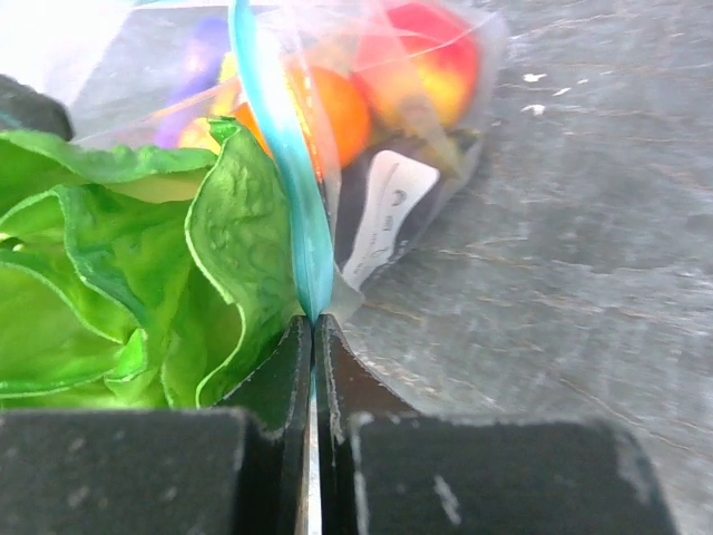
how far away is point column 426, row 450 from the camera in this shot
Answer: 3.3 cm.
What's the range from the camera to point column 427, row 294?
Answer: 31.7 cm.
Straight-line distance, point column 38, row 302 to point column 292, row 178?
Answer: 9.2 cm.
